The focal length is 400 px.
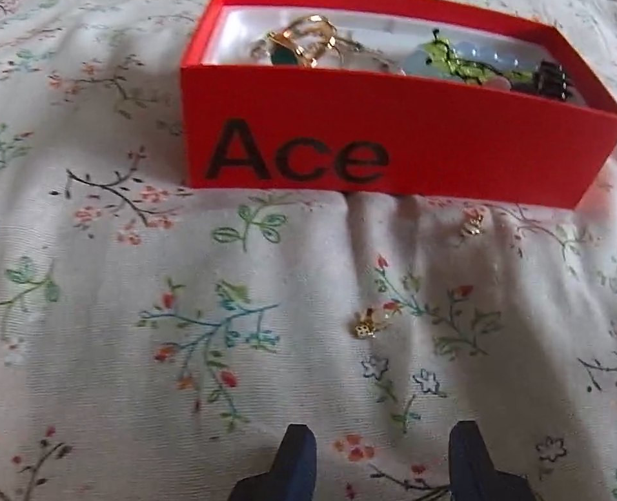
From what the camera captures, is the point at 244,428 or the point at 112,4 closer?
the point at 244,428

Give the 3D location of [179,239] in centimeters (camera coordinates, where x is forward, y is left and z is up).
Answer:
(16.9, 4.7, 0.5)

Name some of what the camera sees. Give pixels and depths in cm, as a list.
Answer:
- red box (404, 142): 17.8 cm

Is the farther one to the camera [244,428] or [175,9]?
[175,9]

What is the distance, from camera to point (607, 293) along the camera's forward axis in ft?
0.554

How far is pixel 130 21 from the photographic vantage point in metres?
0.299

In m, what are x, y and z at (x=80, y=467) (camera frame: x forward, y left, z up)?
(0.112, 0.066, -0.057)

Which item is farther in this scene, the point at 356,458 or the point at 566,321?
the point at 566,321

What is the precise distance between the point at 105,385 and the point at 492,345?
0.127m

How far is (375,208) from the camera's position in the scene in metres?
0.194

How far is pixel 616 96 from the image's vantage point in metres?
0.310

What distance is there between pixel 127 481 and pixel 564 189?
20.7 centimetres

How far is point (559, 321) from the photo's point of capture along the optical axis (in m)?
0.155

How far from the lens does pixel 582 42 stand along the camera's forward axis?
16.57 inches

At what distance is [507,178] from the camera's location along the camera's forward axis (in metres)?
0.191

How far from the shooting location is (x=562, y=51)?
21.0 cm

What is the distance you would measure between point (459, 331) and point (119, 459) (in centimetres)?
11.9

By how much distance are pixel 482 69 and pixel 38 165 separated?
196 millimetres
